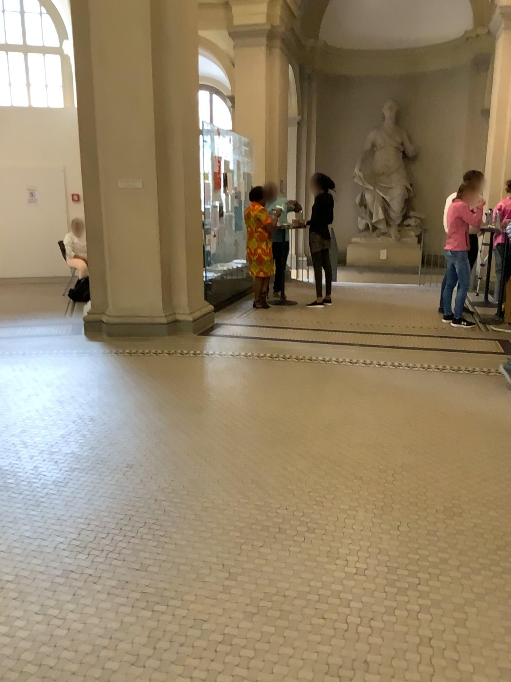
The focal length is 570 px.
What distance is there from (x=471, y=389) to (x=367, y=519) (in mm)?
2161

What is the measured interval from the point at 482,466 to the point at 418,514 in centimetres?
69

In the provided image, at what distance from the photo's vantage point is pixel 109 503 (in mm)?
2693

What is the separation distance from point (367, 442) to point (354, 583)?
1.33m

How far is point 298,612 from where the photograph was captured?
6.49ft

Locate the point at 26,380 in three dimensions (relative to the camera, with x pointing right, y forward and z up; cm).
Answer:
(-184, 453, -34)

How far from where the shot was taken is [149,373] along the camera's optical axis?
187 inches

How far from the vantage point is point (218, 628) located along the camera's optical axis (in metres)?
1.90

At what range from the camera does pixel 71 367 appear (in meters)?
4.87

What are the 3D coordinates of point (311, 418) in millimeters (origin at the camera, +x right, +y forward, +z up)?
(365, 3771, -527)

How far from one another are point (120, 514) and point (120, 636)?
0.77 m

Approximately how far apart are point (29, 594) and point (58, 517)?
524 millimetres

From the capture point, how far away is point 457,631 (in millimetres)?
1897

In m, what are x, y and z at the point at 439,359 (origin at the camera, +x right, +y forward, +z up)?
(1.58, 4.91, -0.18)

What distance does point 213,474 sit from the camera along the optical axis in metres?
2.99

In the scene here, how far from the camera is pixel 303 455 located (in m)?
3.22

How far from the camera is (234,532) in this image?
245 centimetres

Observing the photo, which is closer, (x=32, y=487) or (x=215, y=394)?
(x=32, y=487)

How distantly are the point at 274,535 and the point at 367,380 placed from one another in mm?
2290
